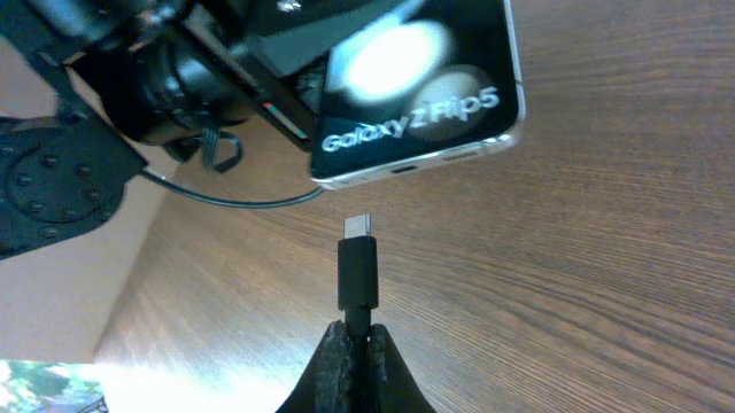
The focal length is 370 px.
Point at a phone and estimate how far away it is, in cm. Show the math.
Pixel: (422, 109)
Endpoints: (320, 106), (519, 62)
Size in the image = √((519 − 320)² + (106 − 62)²) = 204 px
Real size ≈ 6.8 cm
Depth = focal length × real size ÷ size in the image = 370 × 6.8 ÷ 204 = 12.3 cm
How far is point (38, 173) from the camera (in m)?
0.178
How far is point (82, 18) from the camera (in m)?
0.180
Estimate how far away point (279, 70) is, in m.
0.157
